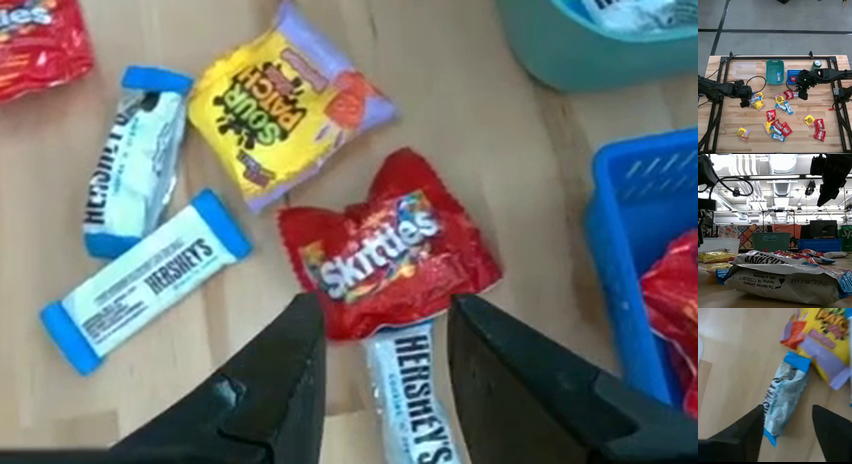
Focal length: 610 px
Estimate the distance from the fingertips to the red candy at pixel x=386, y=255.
135 mm

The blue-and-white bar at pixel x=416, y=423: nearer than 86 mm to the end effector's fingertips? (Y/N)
N

